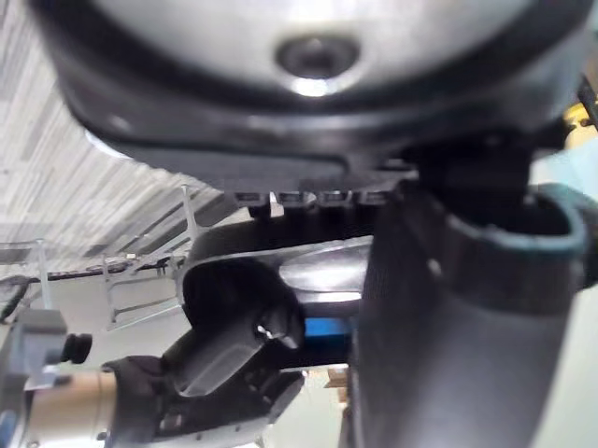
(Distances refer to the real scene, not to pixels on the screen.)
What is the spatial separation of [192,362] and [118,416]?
0.045 meters

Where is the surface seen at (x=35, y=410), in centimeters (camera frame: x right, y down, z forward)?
(-13.9, 8.6, 13.8)

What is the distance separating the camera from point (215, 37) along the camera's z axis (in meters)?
0.038

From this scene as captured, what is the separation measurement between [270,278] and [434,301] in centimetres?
14.2

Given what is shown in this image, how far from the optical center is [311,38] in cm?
3.8

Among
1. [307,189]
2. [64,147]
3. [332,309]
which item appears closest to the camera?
[307,189]

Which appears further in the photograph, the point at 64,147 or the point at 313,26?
the point at 64,147

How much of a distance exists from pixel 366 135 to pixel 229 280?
146 mm

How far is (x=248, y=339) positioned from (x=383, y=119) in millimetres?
156

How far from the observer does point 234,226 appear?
5.75 inches

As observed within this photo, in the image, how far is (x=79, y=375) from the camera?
0.509ft

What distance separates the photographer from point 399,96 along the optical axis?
45 millimetres

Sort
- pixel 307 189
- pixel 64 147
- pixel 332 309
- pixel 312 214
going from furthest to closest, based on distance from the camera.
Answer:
pixel 64 147
pixel 332 309
pixel 312 214
pixel 307 189

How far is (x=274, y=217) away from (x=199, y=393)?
121 millimetres

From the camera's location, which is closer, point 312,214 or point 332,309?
point 312,214

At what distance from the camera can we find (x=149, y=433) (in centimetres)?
16.0

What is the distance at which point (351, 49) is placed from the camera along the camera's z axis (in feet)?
0.127

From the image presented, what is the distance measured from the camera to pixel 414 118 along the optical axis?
1.96 inches

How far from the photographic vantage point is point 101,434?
5.88 inches

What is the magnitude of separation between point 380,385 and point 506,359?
2.9cm

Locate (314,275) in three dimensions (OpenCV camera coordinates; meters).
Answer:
(0.002, 0.023, 0.173)

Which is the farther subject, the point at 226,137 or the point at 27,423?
the point at 27,423

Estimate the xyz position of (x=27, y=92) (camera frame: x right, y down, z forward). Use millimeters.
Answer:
(-799, -415, 767)
